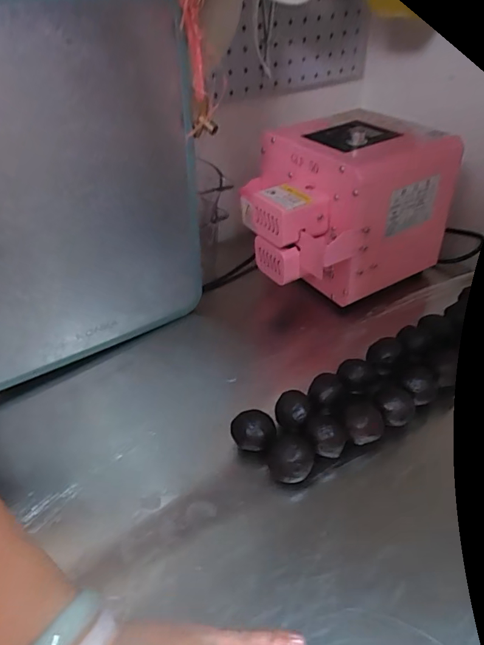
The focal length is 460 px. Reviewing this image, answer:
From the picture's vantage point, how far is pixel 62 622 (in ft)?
0.81

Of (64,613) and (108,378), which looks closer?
(64,613)

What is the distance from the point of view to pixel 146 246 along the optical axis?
0.53 metres

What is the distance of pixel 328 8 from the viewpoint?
60.7 cm

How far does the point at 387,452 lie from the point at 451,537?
98 mm

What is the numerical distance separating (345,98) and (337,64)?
4.9 centimetres

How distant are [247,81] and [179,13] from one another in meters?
0.28

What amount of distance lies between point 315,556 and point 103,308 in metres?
0.34

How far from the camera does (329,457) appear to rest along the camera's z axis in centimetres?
41.5

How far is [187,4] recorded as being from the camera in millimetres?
410

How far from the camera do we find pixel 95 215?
47.0cm

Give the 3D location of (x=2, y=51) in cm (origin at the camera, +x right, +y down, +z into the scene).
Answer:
(-17.2, -19.4, 33.0)

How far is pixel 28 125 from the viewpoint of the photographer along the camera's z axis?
14.83 inches

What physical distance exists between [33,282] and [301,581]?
364 millimetres

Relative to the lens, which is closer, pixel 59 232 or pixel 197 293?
pixel 59 232

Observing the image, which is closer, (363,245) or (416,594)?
(416,594)

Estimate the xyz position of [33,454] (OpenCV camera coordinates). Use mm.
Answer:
(-237, 150, 523)

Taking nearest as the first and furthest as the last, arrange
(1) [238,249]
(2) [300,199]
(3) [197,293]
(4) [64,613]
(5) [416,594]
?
1. (4) [64,613]
2. (5) [416,594]
3. (2) [300,199]
4. (3) [197,293]
5. (1) [238,249]

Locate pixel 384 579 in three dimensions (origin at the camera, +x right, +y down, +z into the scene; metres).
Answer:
(0.107, 0.192, 0.345)

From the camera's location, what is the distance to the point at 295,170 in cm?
55.9

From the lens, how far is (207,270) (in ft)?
2.48

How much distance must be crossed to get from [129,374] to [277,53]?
1.537 ft

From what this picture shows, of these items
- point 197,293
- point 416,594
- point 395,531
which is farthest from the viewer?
point 197,293
